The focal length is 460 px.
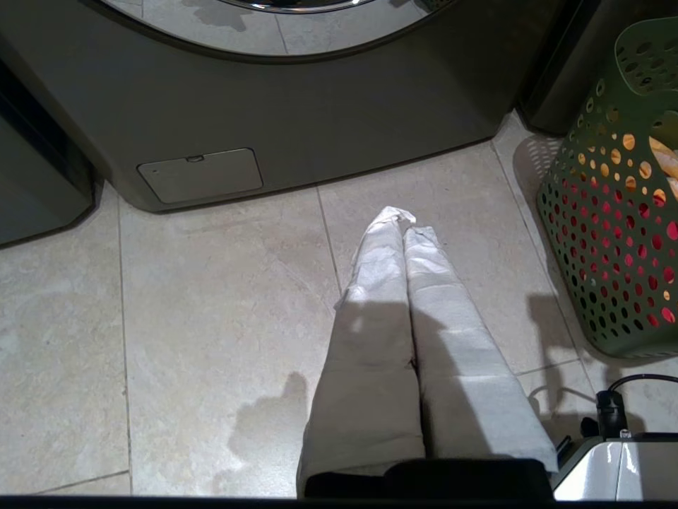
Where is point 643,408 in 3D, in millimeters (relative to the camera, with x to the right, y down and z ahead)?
(442, 225, 643)

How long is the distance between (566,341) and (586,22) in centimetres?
45.8

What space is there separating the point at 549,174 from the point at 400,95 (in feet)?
0.89

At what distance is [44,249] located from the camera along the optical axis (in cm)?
74.8

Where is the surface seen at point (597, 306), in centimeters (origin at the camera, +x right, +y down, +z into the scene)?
(36.0, 7.2, 62.3)

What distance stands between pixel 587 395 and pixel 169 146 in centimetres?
68.2

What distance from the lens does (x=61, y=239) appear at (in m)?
0.75

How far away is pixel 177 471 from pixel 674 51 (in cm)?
85.7

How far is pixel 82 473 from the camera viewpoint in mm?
624

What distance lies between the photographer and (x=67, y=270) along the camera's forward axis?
0.73 m

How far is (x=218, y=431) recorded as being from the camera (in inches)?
25.27

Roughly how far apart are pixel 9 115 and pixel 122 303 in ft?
0.95

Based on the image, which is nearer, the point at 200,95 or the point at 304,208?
the point at 200,95

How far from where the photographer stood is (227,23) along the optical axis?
1.488 feet

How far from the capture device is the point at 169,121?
1.865 feet

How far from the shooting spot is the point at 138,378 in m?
0.67

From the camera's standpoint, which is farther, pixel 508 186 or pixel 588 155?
pixel 508 186

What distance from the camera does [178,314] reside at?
70.8 cm

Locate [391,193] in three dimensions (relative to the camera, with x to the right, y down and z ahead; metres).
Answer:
(0.090, -0.105, 0.789)

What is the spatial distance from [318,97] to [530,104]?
424 millimetres
